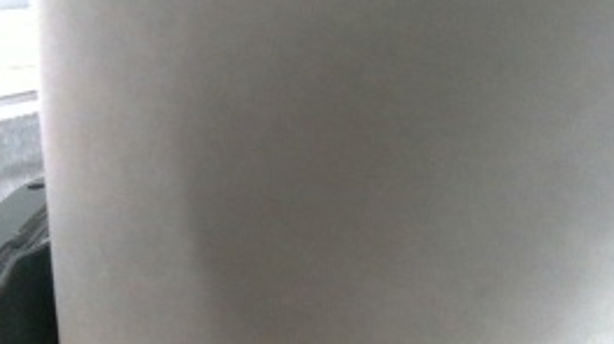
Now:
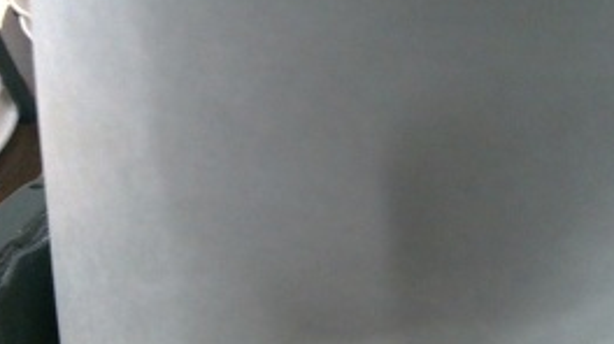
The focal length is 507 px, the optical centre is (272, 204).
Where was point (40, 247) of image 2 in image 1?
on the gripper
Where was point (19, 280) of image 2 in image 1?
on the gripper
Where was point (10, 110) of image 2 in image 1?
out of view
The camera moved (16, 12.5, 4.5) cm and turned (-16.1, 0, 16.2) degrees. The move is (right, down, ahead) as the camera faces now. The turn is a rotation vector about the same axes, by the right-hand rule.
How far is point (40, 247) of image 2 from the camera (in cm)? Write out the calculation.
Same point in image 1: it moves with the camera, so can't triangulate
Depth by eye: about 7.5 cm
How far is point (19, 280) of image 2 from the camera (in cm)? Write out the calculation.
Same point in image 1: it moves with the camera, so can't triangulate
Depth by eye: about 7.1 cm
